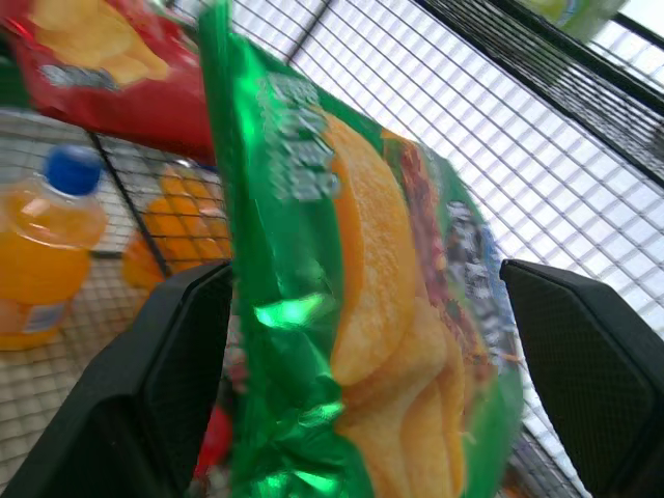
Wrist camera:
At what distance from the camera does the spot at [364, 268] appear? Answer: ~8.3 cm.
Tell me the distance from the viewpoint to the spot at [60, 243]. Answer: ~24.2 cm.
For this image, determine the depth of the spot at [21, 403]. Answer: ~28.2 cm.
